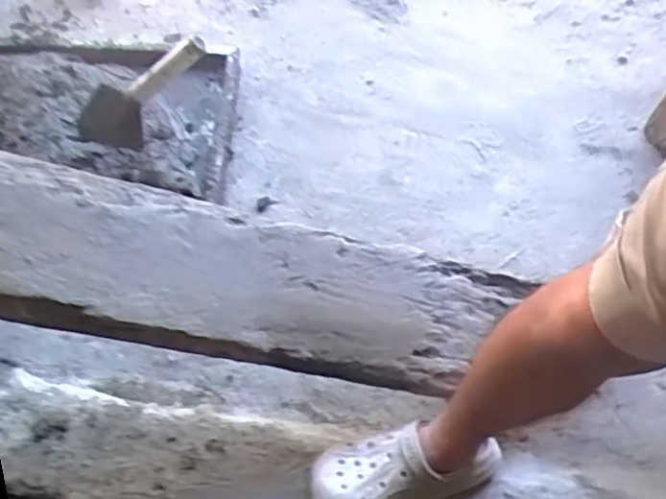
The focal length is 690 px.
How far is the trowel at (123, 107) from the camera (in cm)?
113.3
